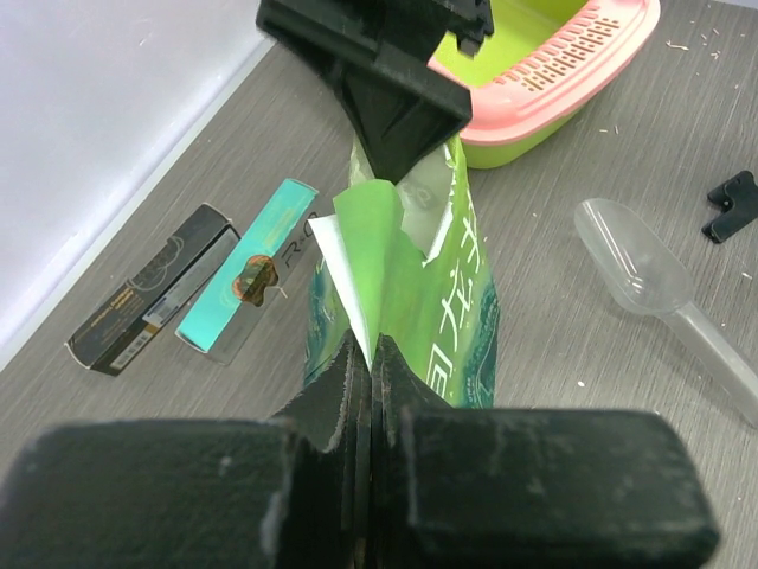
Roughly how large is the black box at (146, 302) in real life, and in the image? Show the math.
Physical size ~ 18.6 cm
Endpoints: (84, 365), (228, 220)
Apparent size = sqrt((228 - 84)**2 + (365 - 220)**2) = 204 px
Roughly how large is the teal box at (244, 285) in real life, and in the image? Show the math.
Physical size ~ 18.6 cm
Endpoints: (200, 350), (312, 188)
Apparent size = sqrt((312 - 200)**2 + (350 - 188)**2) = 197 px
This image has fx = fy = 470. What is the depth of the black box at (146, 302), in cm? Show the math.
Depth = focal length * physical size / apparent size = 470 * 18.6 / 204 = 42.9 cm
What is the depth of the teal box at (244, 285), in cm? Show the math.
Depth = focal length * physical size / apparent size = 470 * 18.6 / 197 = 44.4 cm
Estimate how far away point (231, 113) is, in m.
0.586
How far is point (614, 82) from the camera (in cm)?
52.8
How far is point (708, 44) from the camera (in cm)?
53.3
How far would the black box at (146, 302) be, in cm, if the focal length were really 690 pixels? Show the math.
Depth = focal length * physical size / apparent size = 690 * 18.6 / 204 = 62.9 cm
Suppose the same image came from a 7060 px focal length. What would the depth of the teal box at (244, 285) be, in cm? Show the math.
Depth = focal length * physical size / apparent size = 7060 * 18.6 / 197 = 666.6 cm
